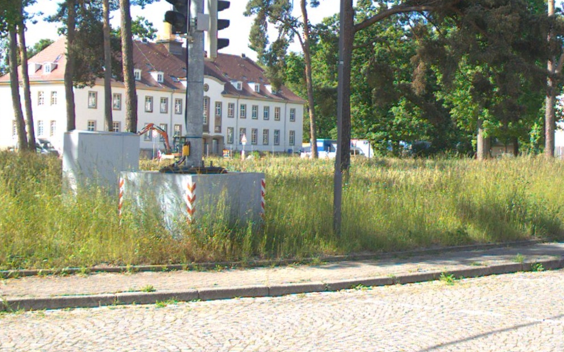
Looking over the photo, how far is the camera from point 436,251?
44.1ft

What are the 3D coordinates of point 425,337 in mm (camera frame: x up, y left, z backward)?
(-1266, -1176, -7458)

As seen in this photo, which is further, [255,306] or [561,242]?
[561,242]

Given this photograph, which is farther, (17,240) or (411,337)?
(17,240)

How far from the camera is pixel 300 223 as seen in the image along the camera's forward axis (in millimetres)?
13012

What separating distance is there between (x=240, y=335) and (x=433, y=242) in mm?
6605

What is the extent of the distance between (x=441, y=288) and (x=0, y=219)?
5.41m

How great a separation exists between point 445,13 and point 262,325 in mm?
19639

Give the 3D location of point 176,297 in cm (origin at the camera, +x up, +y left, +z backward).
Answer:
(-122, 111, -991)

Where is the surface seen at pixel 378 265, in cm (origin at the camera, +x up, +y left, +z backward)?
(-111, -125, -1178)

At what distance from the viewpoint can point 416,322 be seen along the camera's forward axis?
8210 mm

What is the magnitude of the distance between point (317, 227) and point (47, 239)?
3.74 meters

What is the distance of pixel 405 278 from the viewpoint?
11284 millimetres

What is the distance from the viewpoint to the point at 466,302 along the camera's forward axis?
942 centimetres

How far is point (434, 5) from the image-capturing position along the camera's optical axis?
27.9m

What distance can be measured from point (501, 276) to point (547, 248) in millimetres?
2737

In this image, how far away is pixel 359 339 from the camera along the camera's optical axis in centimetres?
732

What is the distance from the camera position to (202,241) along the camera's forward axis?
11760mm

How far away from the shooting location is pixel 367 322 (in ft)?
27.1

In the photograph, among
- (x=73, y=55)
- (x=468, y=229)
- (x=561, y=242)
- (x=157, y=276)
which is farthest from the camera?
(x=73, y=55)

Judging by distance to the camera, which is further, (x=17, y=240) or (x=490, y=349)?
(x=17, y=240)

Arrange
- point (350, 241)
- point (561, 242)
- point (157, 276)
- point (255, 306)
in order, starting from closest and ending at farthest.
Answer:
point (255, 306) → point (157, 276) → point (350, 241) → point (561, 242)

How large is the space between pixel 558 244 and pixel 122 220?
723 centimetres
